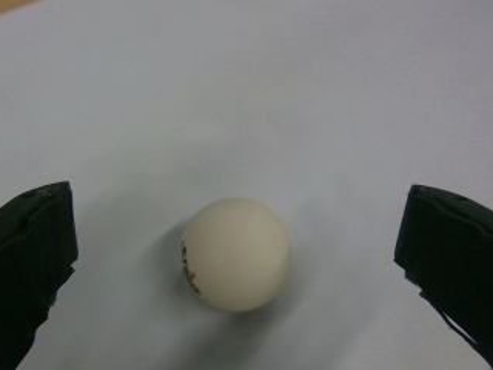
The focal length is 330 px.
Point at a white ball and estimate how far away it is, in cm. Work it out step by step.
Pixel: (234, 239)
Edge pixels: (236, 199), (236, 310)
Size in pixels = 310 - 199 = 111 px
Physical size ~ 3.6 cm
Distance from the camera = focal length * physical size / size in pixels = 330 * 3.6 / 111 = 10.7 cm
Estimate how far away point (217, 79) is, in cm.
19.3
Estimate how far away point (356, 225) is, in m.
0.150
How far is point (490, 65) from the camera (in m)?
0.222
